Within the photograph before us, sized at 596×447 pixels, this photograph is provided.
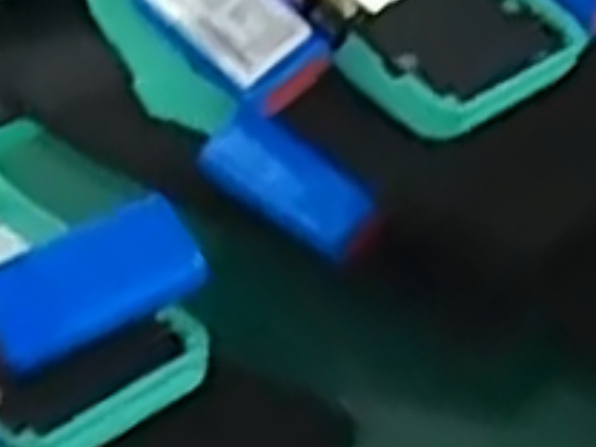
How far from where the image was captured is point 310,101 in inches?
24.99

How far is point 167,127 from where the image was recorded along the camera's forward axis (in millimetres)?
715

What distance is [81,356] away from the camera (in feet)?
1.858

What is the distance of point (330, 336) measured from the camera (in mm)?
637

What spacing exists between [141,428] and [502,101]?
0.169 meters

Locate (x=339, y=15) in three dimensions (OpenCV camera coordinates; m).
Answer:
(0.014, -0.070, 0.635)

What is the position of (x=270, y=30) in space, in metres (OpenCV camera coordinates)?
(-0.009, -0.063, 0.622)

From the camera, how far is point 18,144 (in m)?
0.725

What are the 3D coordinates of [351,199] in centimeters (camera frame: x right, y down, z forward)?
(1.8, -0.8, 63.0)

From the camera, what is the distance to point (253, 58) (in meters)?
0.622

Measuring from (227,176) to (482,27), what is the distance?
10.2cm

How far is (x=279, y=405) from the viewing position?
22.18 inches

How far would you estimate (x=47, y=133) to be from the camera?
2.398 ft

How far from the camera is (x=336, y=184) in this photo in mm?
630
